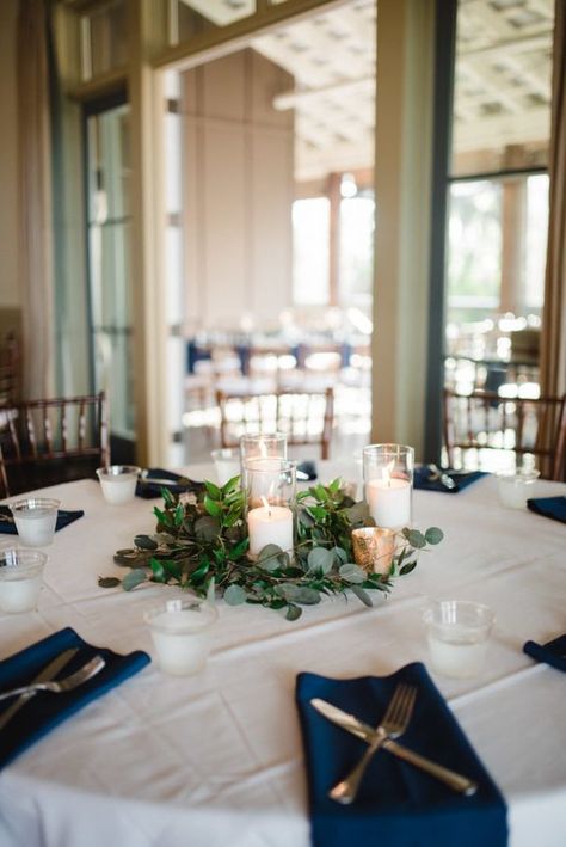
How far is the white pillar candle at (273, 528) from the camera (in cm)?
140.0
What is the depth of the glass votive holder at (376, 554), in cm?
140.0
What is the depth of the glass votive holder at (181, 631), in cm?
110.7
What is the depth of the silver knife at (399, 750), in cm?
91.7
